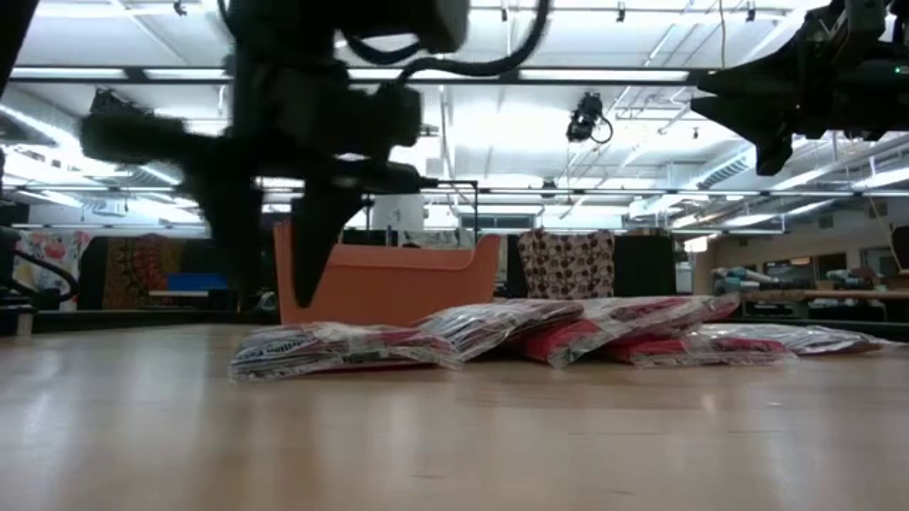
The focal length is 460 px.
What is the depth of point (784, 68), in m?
0.377
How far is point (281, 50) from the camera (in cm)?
23.6
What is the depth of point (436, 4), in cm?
22.3
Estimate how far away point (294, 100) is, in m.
0.214
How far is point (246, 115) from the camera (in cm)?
24.3
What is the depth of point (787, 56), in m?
0.373
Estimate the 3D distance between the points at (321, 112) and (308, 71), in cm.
6.0
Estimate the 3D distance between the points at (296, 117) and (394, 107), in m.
0.045
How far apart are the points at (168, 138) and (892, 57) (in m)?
0.505
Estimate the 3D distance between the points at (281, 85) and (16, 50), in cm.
32.0
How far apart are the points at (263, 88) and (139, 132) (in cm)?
6.0
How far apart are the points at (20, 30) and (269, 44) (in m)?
0.299
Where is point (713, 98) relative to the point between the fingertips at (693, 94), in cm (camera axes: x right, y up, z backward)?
2.3, -0.1, -0.9
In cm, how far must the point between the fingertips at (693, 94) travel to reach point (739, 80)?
4.0
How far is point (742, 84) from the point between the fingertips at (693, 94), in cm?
4.2
